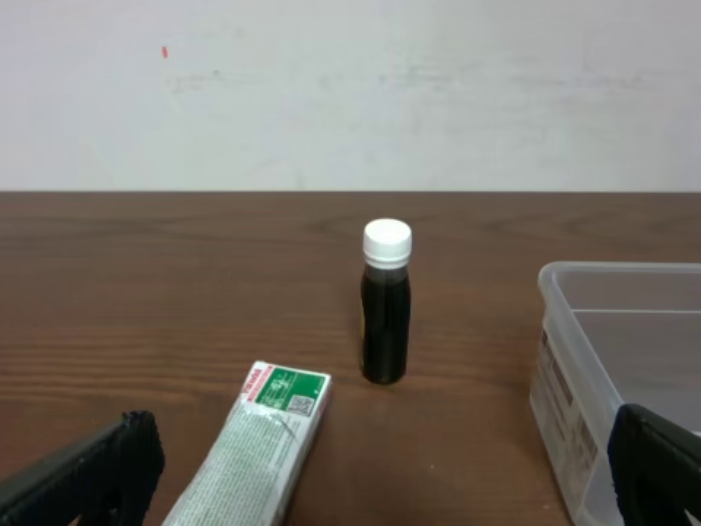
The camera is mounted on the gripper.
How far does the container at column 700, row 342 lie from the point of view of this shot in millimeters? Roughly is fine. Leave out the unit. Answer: 303
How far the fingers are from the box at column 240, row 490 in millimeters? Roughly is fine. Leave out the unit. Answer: 171
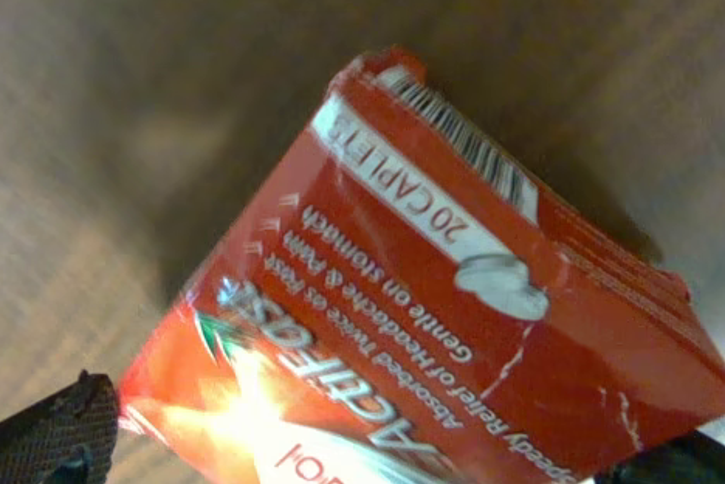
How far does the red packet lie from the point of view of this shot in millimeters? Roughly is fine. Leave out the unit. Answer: 73
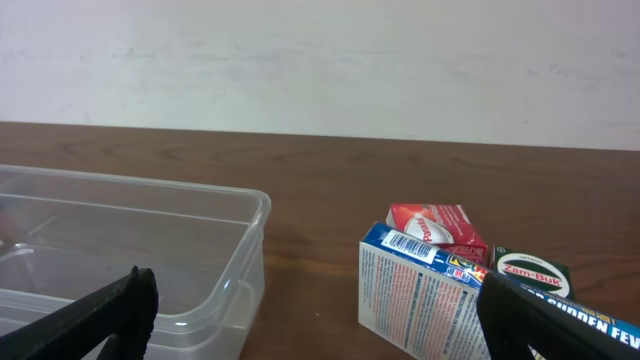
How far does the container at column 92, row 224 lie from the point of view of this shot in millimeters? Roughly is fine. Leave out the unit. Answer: 305
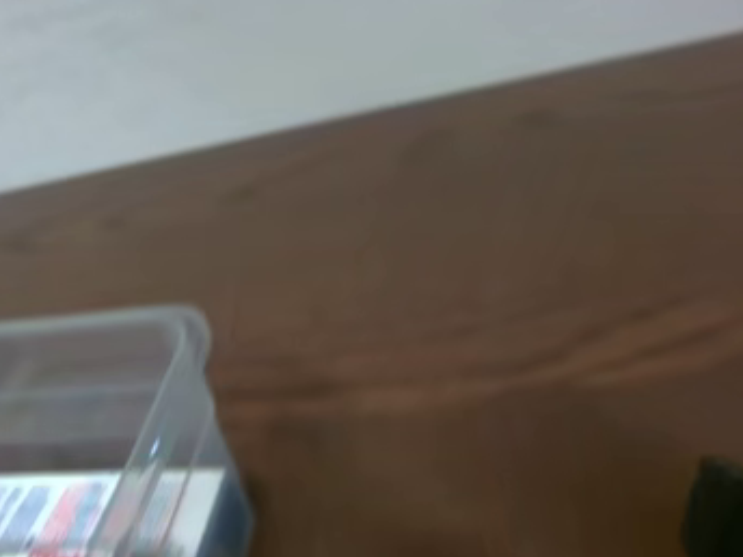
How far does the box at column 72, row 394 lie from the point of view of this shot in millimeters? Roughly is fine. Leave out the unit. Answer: 278
